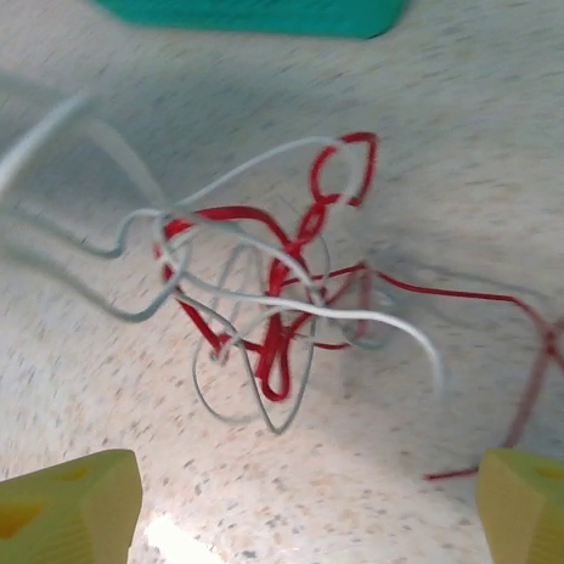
Query: The green basket @ (354, 18): how far in front of the fingers, along the direction the hand points? A rough figure will do.
Result: 18cm
Query: how far to strafe and how far to raise or lower to aim at the green basket @ (354, 18)
A rough figure will do.
Result: right: 2cm and up: 9cm
